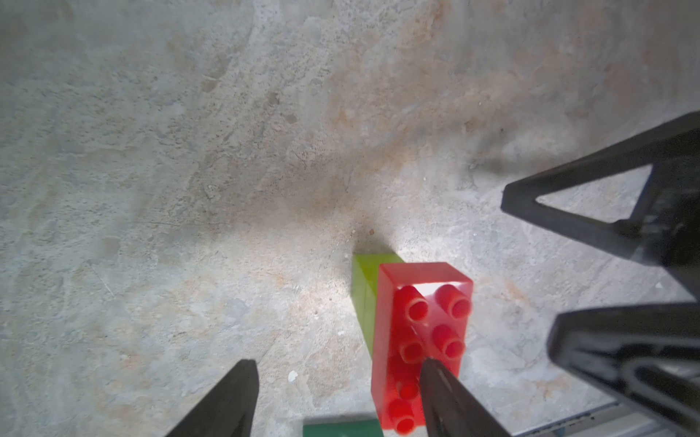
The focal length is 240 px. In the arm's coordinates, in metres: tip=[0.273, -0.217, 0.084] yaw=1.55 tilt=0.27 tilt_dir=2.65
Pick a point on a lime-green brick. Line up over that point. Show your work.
Lime-green brick: at (365, 263)
Where the gripper would land: (327, 285)
Error right in the picture ≈ 0.023 m
Error up in the picture ≈ 0.018 m
Picture right, in the arm's axes = (cos(yaw), sin(yaw)) = (cos(1.55), sin(1.55)) = (0.021, 1.000)
Picture up, in the arm's axes = (-sin(yaw), cos(yaw)) = (-1.000, 0.021)
Move = error right × picture right + error up × picture up = 0.023 × (0.021, 1.000) + 0.018 × (-1.000, 0.021) = (-0.018, 0.023) m
Goal = tip + move = (0.273, -0.217) + (-0.018, 0.023) = (0.255, -0.194) m
Length of the move = √((-0.018)² + 0.023²) = 0.029 m
Lined up before moving (within 0.02 m)? 0.029 ≥ 0.02, so no
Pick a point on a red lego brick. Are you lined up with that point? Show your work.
Red lego brick: at (424, 292)
Where the gripper would land: (327, 285)
Error right in the picture ≈ 0.031 m
Error up in the picture ≈ 0.029 m (measured parallel to the ground, though from here the point appears below the landing spot)
Picture right, in the arm's axes = (cos(yaw), sin(yaw)) = (cos(1.55), sin(1.55)) = (0.021, 1.000)
Picture up, in the arm's axes = (-sin(yaw), cos(yaw)) = (-1.000, 0.021)
Move = error right × picture right + error up × picture up = 0.031 × (0.021, 1.000) + 0.029 × (-1.000, 0.021) = (-0.028, 0.032) m
Goal = tip + move = (0.273, -0.217) + (-0.028, 0.032) = (0.245, -0.185) m
Length of the move = √((-0.028)² + 0.032²) = 0.043 m
Lined up (within 0.02 m)? 0.043 ≥ 0.02, so no
